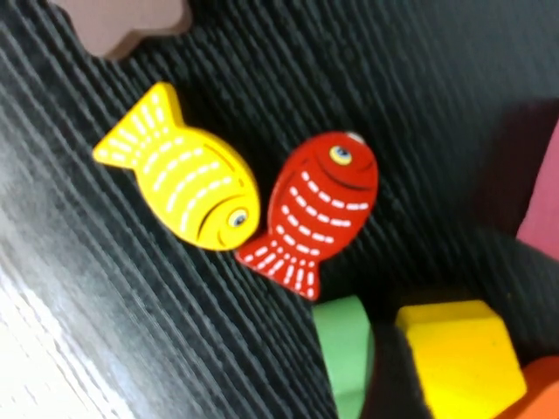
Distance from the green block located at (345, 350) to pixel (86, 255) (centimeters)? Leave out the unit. 7.1
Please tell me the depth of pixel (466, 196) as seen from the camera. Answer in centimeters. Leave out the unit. 13.8
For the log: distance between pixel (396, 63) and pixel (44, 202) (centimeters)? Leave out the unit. 9.5
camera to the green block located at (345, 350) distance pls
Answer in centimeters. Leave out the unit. 12.0
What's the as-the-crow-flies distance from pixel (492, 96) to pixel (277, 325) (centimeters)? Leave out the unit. 8.1
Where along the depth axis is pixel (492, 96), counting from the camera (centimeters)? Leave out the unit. 13.3
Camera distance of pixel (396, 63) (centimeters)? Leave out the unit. 13.0
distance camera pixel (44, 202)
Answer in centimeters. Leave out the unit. 13.6
